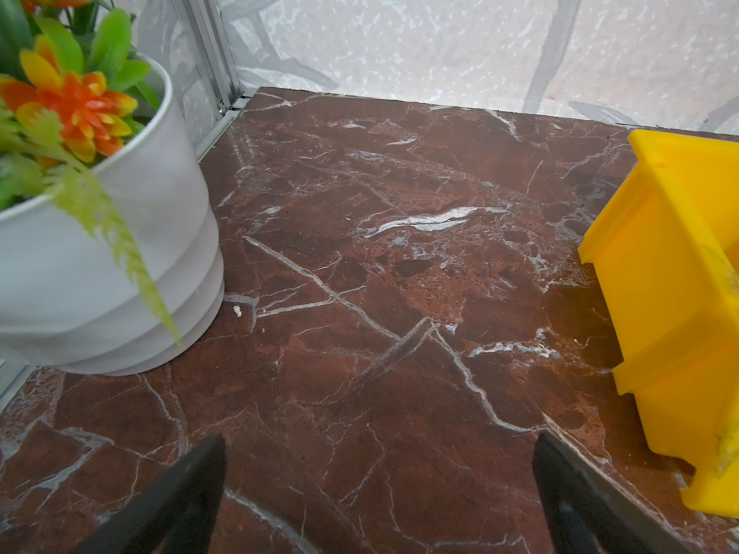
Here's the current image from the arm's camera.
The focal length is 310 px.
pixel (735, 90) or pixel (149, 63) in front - Pixel (149, 63)
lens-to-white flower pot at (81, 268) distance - 10.8 centimeters
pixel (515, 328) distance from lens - 19.6 centimeters
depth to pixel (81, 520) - 14.4 centimeters
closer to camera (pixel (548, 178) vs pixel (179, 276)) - Pixel (179, 276)
